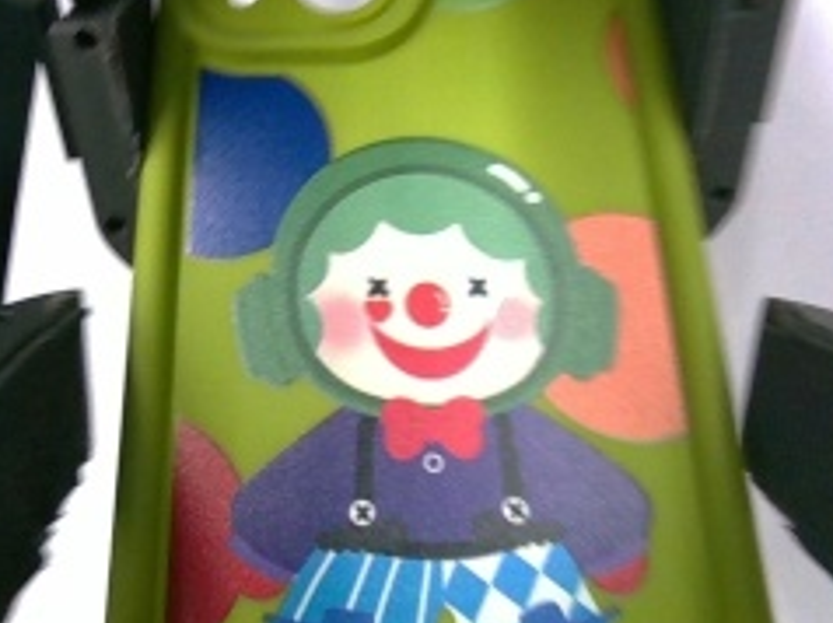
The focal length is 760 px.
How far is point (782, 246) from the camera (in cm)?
17.3
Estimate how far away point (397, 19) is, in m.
0.113
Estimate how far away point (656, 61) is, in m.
0.111
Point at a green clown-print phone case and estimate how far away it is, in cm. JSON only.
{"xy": [435, 491], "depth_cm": 9.2}
